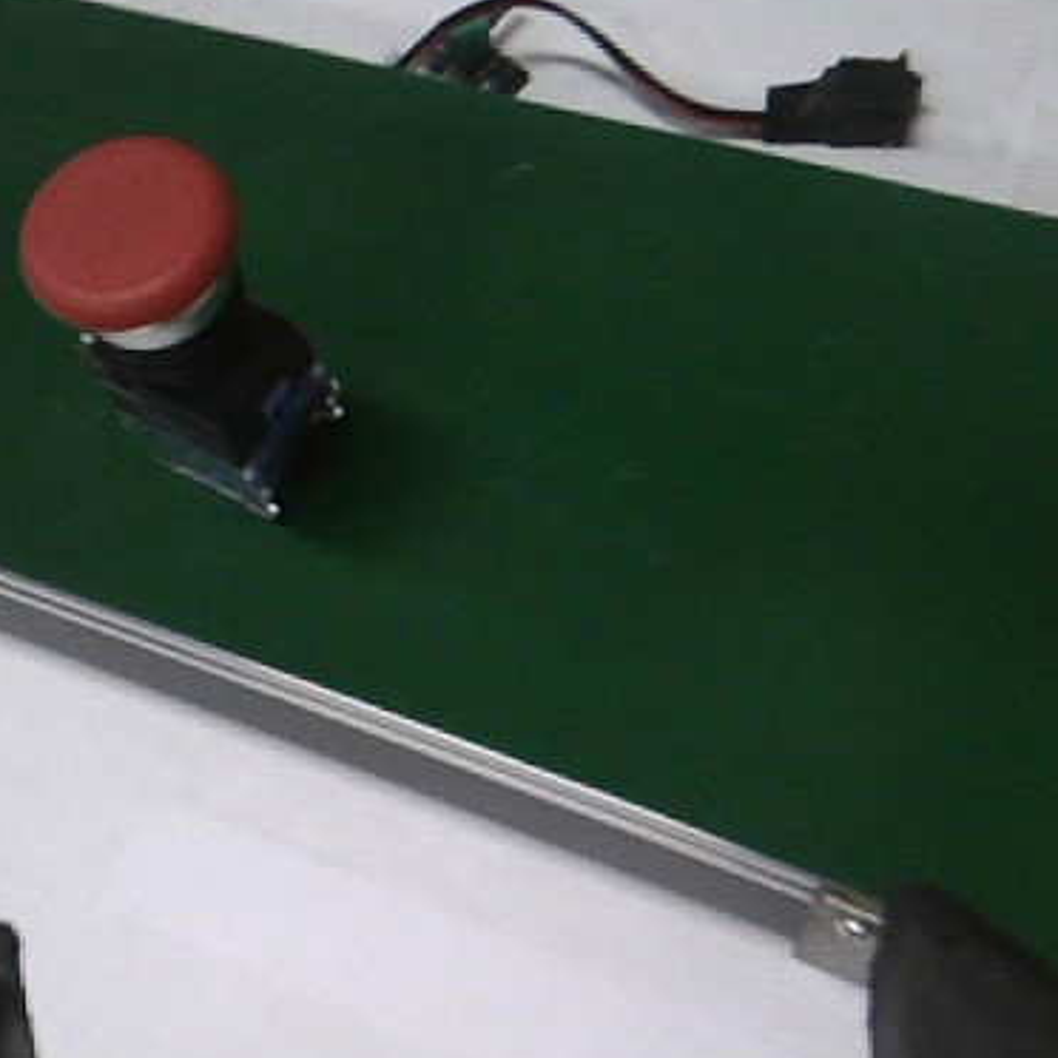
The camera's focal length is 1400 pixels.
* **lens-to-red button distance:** 237 millimetres
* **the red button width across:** 37 millimetres
